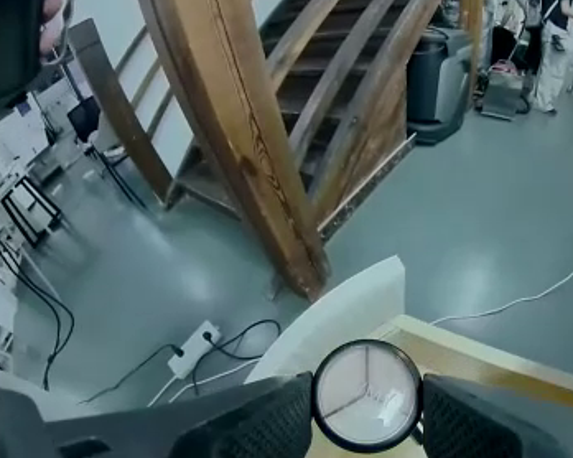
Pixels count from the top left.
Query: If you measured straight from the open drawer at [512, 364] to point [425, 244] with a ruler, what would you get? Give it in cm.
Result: 91.6 cm
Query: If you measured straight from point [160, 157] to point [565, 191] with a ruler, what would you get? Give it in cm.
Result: 255.3 cm
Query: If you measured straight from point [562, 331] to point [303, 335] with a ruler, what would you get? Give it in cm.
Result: 101.7 cm
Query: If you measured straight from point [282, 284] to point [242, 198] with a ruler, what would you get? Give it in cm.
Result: 46.5 cm
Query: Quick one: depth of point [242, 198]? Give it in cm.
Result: 64.4 cm
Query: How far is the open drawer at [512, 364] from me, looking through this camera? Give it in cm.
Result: 13.1 cm
